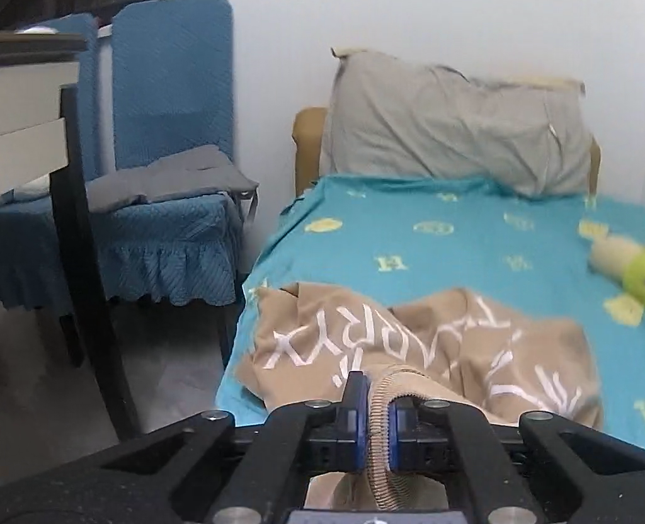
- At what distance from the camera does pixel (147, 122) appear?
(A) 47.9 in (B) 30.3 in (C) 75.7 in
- A
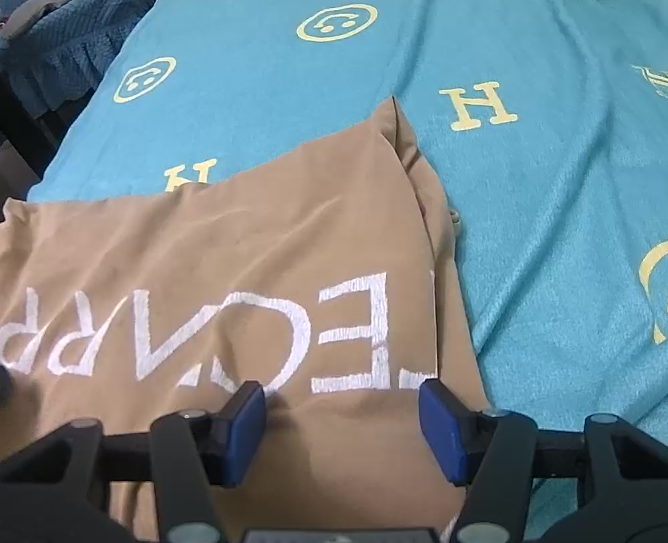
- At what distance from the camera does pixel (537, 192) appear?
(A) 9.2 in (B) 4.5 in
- A
